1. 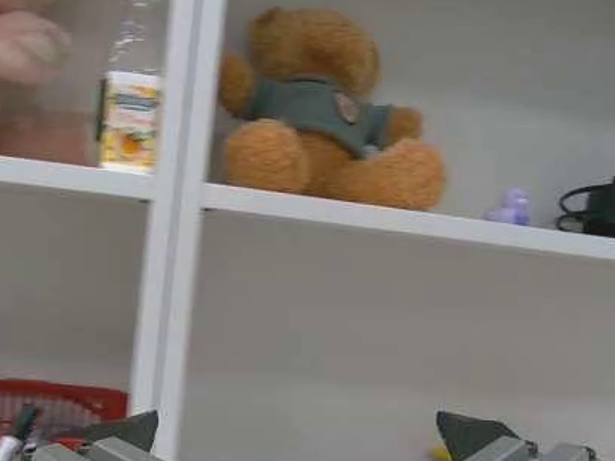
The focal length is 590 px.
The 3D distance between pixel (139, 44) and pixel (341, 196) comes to 22.5 centimetres.
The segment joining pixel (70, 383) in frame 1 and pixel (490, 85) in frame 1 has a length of 61.8 centimetres.
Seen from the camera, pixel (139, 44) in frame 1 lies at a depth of 52.9 centimetres.
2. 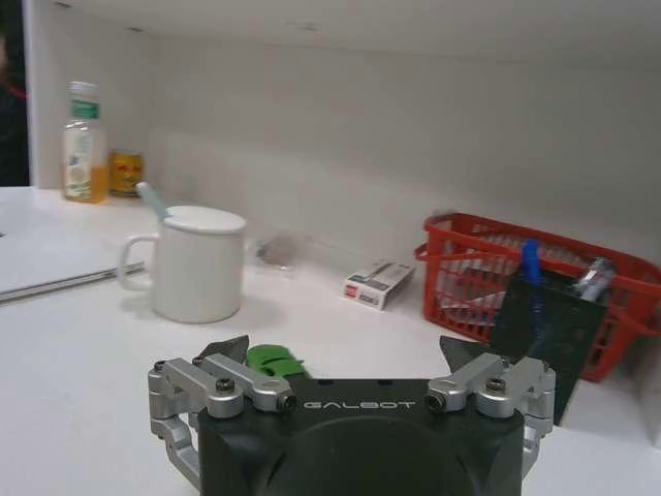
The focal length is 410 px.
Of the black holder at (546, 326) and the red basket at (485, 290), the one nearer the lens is the black holder.
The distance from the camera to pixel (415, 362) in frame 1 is 73.9 centimetres.
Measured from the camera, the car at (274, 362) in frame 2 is 31.3 centimetres away.
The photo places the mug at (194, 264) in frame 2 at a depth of 36.9 centimetres.
